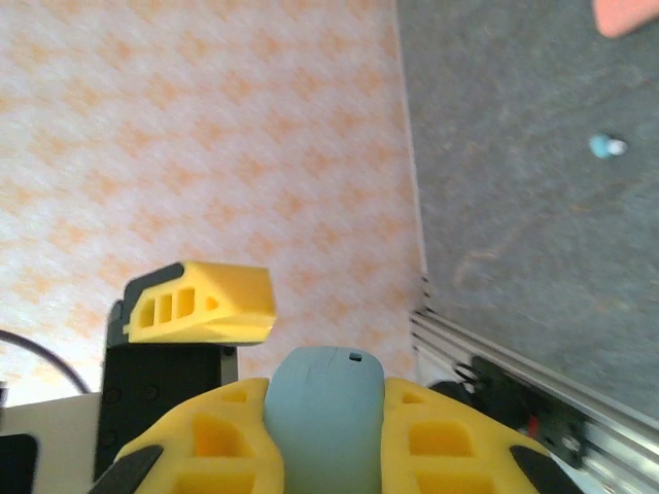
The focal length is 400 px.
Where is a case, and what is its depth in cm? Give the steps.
Position in the image: (324, 401)
Endpoints: (265, 419), (382, 419)
Apparent size = 382 - 265 = 117 px
Real size ≈ 2.1 cm
Depth = focal length · real size / apparent size = 400 · 2.1 / 117 = 7.2 cm
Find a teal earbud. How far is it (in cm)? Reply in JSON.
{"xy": [607, 146], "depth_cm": 34.7}
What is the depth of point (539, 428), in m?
0.487
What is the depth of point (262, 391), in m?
0.082
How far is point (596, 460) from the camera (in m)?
0.430
